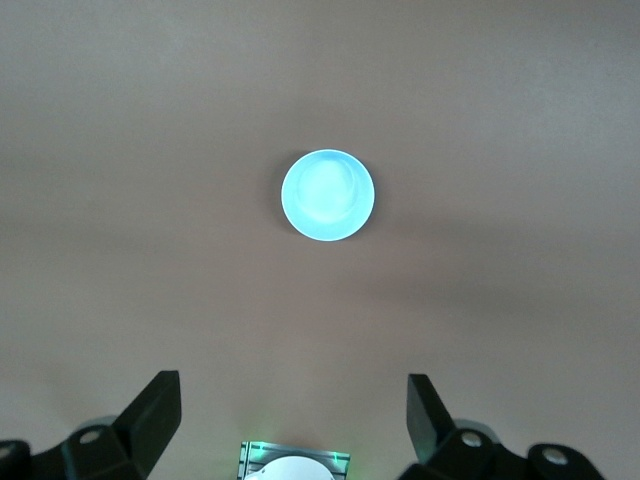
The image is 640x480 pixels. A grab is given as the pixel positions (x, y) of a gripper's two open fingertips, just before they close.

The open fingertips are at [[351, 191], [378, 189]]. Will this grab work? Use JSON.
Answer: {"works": true}

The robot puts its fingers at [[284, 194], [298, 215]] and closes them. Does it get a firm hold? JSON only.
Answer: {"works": false, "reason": "too_narrow"}

